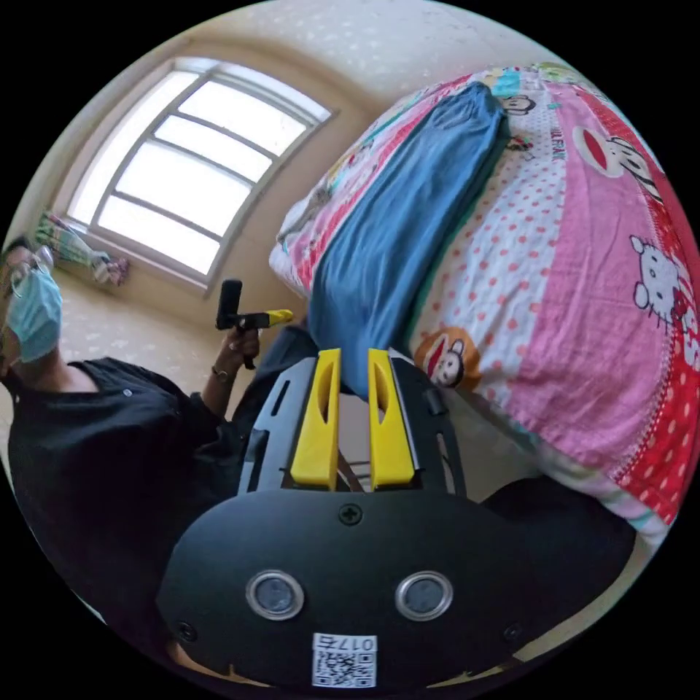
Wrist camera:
**Question:** For my depth test, please say which of point [341, 299] and point [520, 359] is the farther object.
1: point [520, 359]
2: point [341, 299]
**Answer:** 2

**Question:** please estimate depth for point [279, 223]
1: 146.7 centimeters
2: 73.4 centimeters
3: 36.7 centimeters
**Answer:** 1

**Question:** How far from the camera would you say point [290, 358] is?
1: 102.7 centimeters
2: 48.0 centimeters
**Answer:** 2

**Question:** Point [523, 415] and point [453, 378]: which of them is farther from the lens?
1: point [523, 415]
2: point [453, 378]
**Answer:** 2

**Question:** What's the distance from my viewpoint to point [425, 184]?
1: 51.8 centimeters
2: 104.7 centimeters
3: 12.6 centimeters
4: 25.6 centimeters
**Answer:** 4

